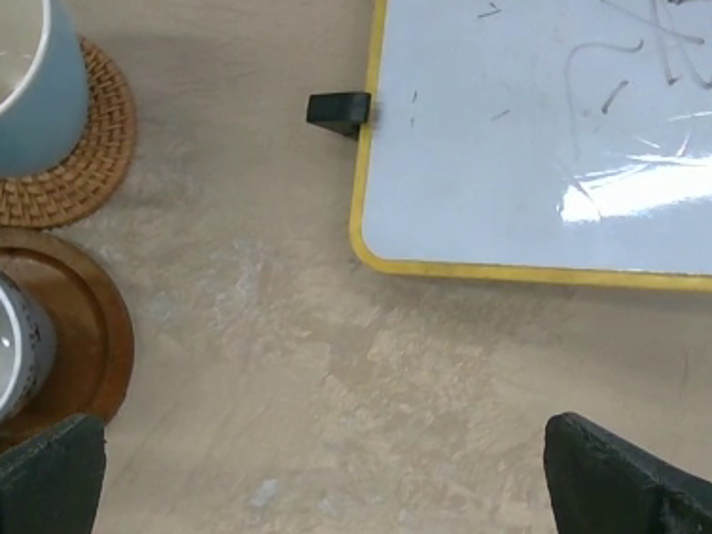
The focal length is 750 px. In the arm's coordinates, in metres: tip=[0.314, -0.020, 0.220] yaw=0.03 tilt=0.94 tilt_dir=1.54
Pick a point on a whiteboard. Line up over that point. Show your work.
Whiteboard: pixel (650, 84)
Where the gripper would land: (292, 401)
Gap right in the picture ≈ 0.133 m
Gap up in the picture ≈ 0.121 m
Picture right, in the arm's axes = (cos(yaw), sin(yaw)) = (cos(0.03), sin(0.03)) = (1.000, 0.030)
Picture up, in the arm's axes = (-sin(yaw), cos(yaw)) = (-0.030, 1.000)
Move = gap right × picture right + gap up × picture up = 0.133 × (1.000, 0.030) + 0.121 × (-0.030, 1.000) = (0.129, 0.125) m
Goal = tip + move = (0.314, -0.020) + (0.129, 0.125) = (0.443, 0.105) m
Length of the move = √(0.129² + 0.125²) = 0.180 m
Lined up to begin with (within 0.02 m)? 0.180 ≥ 0.02, so no
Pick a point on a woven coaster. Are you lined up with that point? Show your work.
Woven coaster: pixel (53, 197)
Where the gripper would land: (292, 401)
Gap right in the picture ≈ -0.110 m
Gap up in the picture ≈ 0.095 m
Picture right, in the arm's axes = (cos(yaw), sin(yaw)) = (cos(0.03), sin(0.03)) = (1.000, 0.030)
Picture up, in the arm's axes = (-sin(yaw), cos(yaw)) = (-0.030, 1.000)
Move = gap right × picture right + gap up × picture up = -0.110 × (1.000, 0.030) + 0.095 × (-0.030, 1.000) = (-0.113, 0.092) m
Goal = tip + move = (0.314, -0.020) + (-0.113, 0.092) = (0.201, 0.072) m
Length of the move = √((-0.113)² + 0.092²) = 0.146 m
Lined up (within 0.02 m)? 0.146 ≥ 0.02, so no
